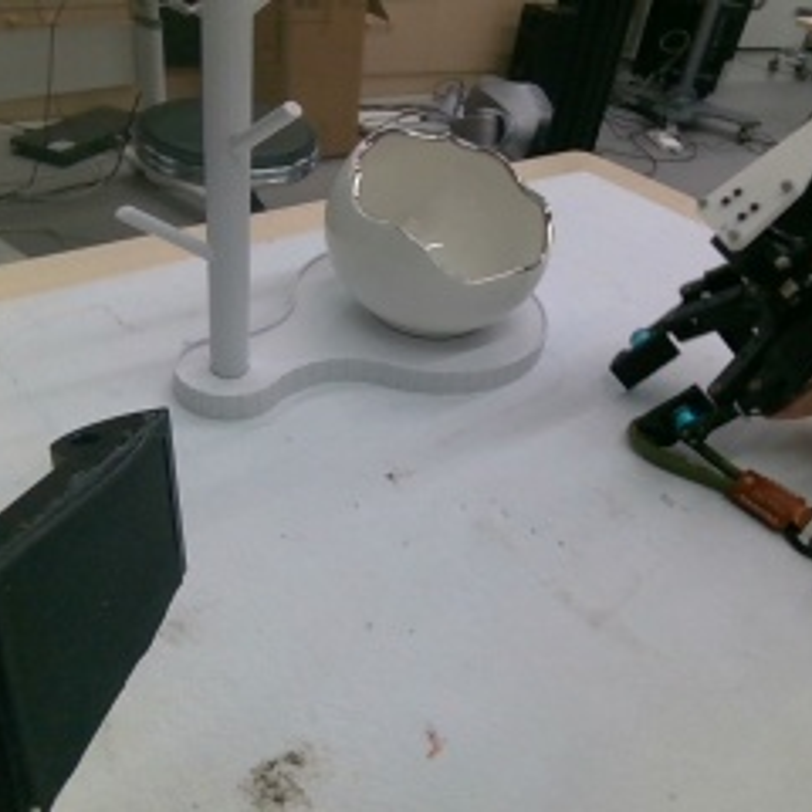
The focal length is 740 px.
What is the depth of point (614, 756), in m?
0.270
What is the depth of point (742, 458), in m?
0.425
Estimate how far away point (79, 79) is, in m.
1.853
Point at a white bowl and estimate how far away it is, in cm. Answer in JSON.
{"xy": [438, 221], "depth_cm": 47.8}
